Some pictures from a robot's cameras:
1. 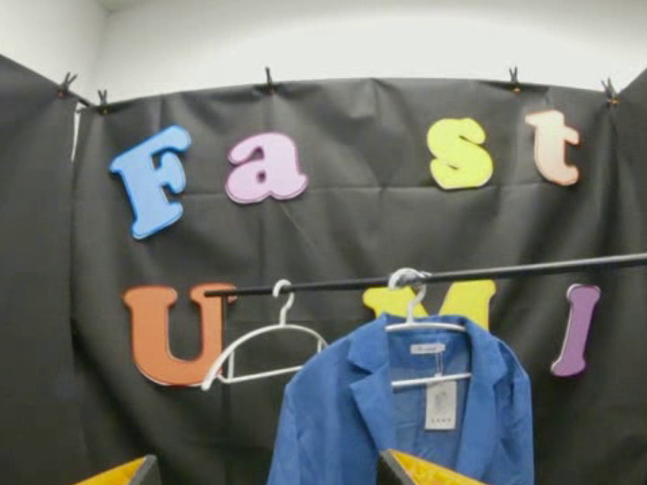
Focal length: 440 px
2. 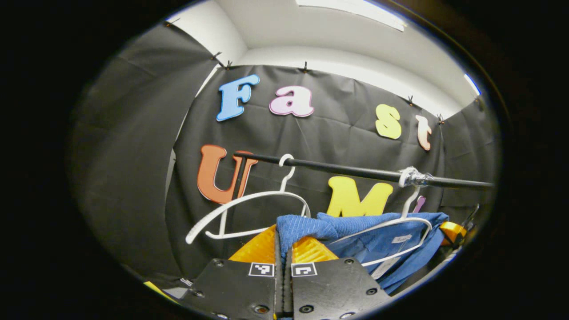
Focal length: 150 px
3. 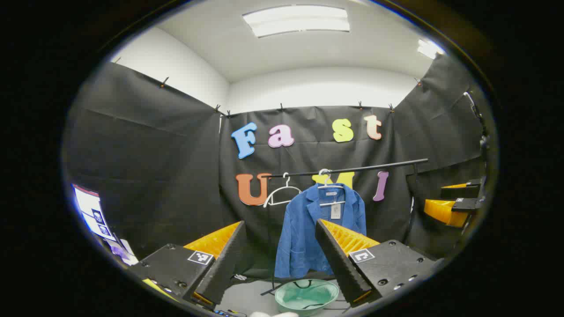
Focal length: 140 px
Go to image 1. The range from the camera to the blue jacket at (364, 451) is five hundred eight millimetres.
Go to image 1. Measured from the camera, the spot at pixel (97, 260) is nine hundred eighty-nine millimetres away.
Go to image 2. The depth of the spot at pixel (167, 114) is four hundred fifty-two millimetres.
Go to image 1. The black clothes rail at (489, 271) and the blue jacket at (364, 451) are three hundred fourteen millimetres apart.
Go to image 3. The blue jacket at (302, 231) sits five hundred twenty-five millimetres from the camera.
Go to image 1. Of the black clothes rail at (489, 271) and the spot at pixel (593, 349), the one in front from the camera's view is the black clothes rail at (489, 271).
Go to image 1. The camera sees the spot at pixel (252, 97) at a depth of one thousand one hundred thirty-four millimetres.
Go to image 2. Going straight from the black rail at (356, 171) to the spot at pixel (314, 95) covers five hundred eighty-five millimetres.
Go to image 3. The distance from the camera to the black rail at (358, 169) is four hundred ninety-three millimetres.
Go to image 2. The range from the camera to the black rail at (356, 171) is one hundred ninety-four millimetres.
